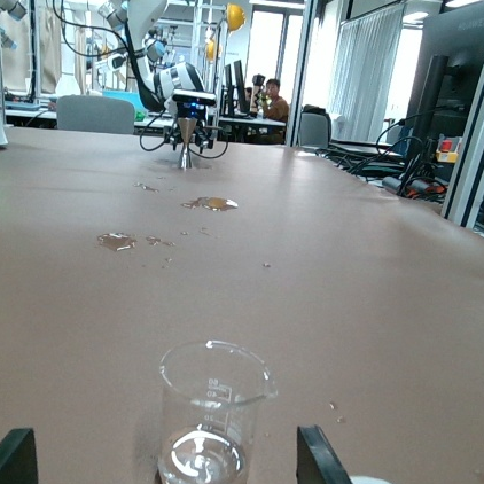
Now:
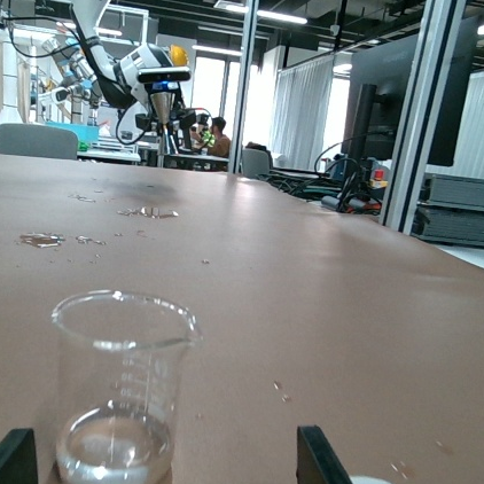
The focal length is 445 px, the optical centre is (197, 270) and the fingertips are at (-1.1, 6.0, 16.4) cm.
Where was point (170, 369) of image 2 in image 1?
[248, 410]
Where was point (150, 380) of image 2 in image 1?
[230, 411]
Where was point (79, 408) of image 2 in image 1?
[175, 431]
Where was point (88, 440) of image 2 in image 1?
[183, 459]
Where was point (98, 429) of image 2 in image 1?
[189, 449]
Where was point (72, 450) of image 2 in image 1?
[171, 465]
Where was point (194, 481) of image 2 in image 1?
out of view
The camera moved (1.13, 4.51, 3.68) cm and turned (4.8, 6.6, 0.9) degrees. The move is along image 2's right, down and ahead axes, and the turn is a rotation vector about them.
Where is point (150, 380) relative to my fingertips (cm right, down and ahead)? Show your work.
In image 1: (230, 411)
Lens distortion: small
Without the rotation = (230, 411) rotated by (-4.8, -6.6, -0.9) degrees = (181, 453)
Shift in y = 453 - 380 = 73 px
Pixels from centre = 453 - 270 = 183 px
Depth = (focal length * move down - pixels from centre * move ahead) / shift = (445 * 4.51 - 183 * 3.68) / 73 = (2006.95 - 673.44) / 73 = 1333.51 / 73 = 18.3 cm
Right of the camera = (x - centre x) * depth / focal length = (150 - 197) * 18.3 / 445 = -1.9 cm
Down from the camera = (y - centre y) * depth / focal length = (380 - 270) * 18.3 / 445 = 4.5 cm
Offset = (right, down, depth) - fingertips = (-1.9, 4.5, 18.3) - (-1.1, 6.0, 16.4) = (-0.8, -1.5, 1.9) cm
Between the fingers? no
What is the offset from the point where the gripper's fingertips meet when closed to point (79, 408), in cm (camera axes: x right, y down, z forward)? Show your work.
In image 1: (175, 431)
Lens distortion: small
Without the rotation = (175, 431) rotated by (-4.8, -6.6, -0.9) degrees = (124, 478)
Shift in y = 478 - 408 = 70 px
Pixels from centre = 478 - 270 = 208 px
Depth = (focal length * move down - pixels from centre * move ahead) / shift = (445 * 4.51 - 208 * 3.68) / 70 = (2006.95 - 765.44) / 70 = 1241.51 / 70 = 17.7 cm
Right of the camera = (x - centre x) * depth / focal length = (79 - 197) * 17.7 / 445 = -4.7 cm
Down from the camera = (y - centre y) * depth / focal length = (408 - 270) * 17.7 / 445 = 5.5 cm
Offset = (right, down, depth) - fingertips = (-4.7, 5.5, 17.7) - (-1.1, 6.0, 16.4) = (-3.6, -0.5, 1.3) cm
Between the fingers? maybe
